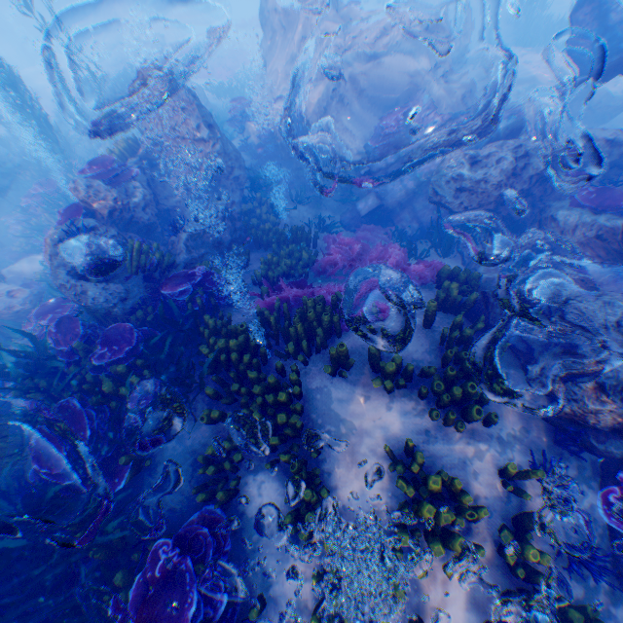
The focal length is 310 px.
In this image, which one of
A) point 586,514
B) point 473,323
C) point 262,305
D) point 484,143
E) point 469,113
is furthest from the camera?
point 469,113

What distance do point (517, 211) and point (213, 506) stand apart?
10.0 metres

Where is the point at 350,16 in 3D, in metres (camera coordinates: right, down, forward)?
(1.67, -12.52, 13.20)

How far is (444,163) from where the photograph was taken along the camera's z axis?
8.86m

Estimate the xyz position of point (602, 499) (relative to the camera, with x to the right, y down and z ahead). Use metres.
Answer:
(3.34, 2.16, 3.58)

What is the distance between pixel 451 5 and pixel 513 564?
23355 mm

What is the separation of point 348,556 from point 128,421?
13.8ft

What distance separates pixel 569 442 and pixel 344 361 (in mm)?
3795

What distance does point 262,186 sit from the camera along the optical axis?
11938 mm

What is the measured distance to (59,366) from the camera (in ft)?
22.1

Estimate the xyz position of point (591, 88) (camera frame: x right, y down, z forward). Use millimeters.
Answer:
(7974, -6365, 8875)

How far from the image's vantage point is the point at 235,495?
4.87m

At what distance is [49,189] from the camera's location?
43.5ft

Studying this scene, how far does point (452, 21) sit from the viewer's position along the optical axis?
15.9 meters

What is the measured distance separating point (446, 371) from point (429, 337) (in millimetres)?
1195

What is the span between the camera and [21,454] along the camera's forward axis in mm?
5512

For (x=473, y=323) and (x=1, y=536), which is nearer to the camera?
(x=1, y=536)

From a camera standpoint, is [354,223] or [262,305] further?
[354,223]

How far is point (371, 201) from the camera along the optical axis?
11.0m

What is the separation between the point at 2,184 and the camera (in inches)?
625

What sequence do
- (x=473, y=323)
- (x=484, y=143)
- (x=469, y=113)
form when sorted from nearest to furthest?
(x=473, y=323)
(x=484, y=143)
(x=469, y=113)

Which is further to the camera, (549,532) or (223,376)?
(223,376)

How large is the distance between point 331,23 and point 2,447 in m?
17.8
